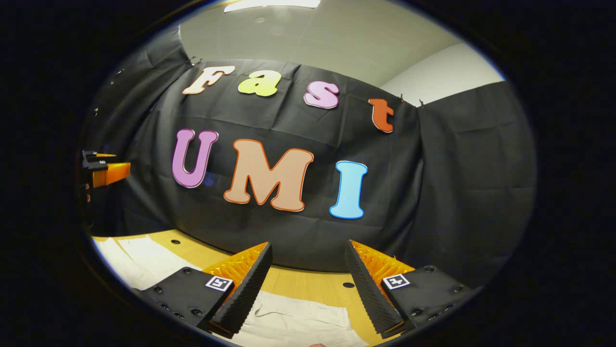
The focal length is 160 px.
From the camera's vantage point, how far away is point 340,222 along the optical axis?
65.6cm

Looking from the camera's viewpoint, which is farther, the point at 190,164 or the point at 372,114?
the point at 372,114

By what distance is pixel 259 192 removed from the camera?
0.641m

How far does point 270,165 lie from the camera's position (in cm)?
65.8

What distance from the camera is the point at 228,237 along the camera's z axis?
0.608 metres

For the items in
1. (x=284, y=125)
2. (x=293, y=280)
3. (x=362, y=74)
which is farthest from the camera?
(x=362, y=74)

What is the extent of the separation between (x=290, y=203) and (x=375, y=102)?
2.673ft

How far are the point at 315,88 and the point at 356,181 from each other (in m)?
0.610

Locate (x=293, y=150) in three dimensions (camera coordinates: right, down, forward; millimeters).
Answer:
(-68, -137, 672)

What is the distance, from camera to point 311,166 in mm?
681

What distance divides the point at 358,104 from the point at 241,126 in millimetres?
636

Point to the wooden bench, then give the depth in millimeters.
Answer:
(313, 284), 506 millimeters

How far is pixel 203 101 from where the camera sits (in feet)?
2.013

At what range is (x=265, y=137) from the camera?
664mm

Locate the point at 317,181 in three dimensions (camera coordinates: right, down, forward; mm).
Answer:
(40, 23, 678)

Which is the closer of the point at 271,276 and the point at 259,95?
the point at 271,276

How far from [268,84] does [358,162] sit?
27.18 inches

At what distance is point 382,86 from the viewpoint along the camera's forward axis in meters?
2.109
